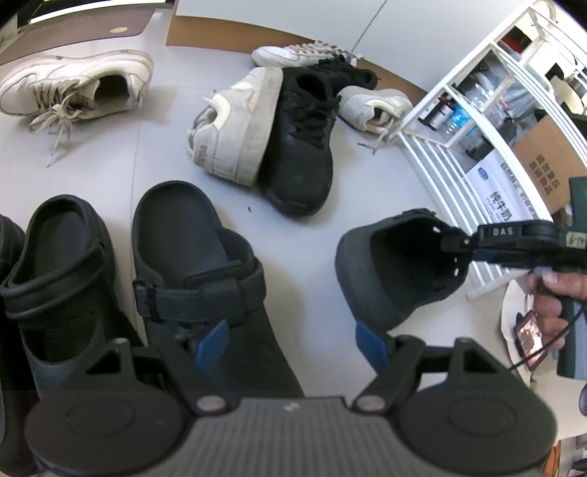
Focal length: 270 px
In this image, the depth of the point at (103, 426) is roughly 0.04 m.
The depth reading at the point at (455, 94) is 0.46 m.
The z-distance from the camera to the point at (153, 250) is 0.24 m.
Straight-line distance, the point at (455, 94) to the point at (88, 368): 0.72 m.
